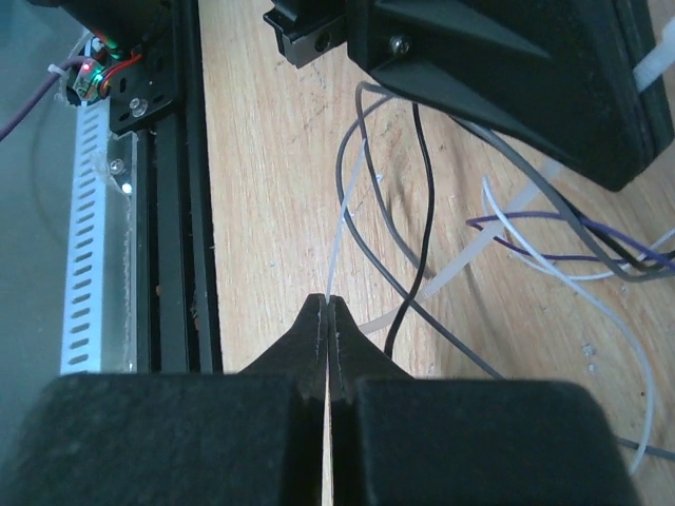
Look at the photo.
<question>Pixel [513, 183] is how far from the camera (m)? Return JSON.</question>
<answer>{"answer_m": 0.21}</answer>
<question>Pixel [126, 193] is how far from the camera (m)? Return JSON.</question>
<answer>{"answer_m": 0.31}</answer>
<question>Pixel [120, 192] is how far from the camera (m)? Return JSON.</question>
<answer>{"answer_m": 0.31}</answer>
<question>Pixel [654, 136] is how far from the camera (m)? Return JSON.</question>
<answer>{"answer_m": 0.09}</answer>
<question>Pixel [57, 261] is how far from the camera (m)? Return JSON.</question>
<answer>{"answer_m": 0.32}</answer>
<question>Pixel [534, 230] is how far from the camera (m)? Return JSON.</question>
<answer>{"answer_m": 0.20}</answer>
